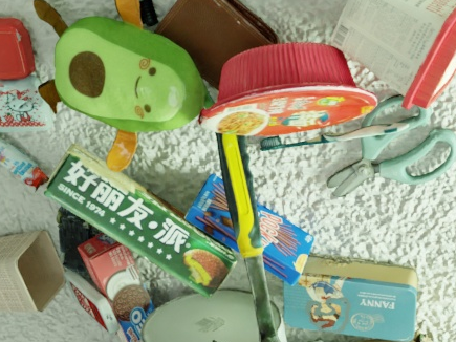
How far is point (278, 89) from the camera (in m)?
1.009
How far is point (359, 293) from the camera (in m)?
1.186
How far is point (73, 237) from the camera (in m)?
1.286
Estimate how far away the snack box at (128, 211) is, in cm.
117.8
